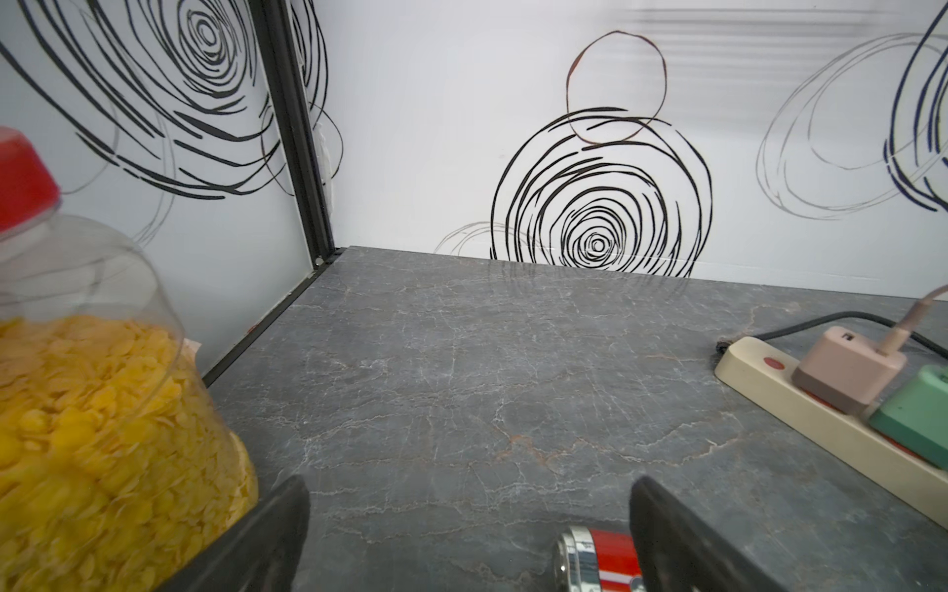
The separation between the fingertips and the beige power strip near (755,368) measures three hundred seven millimetres.
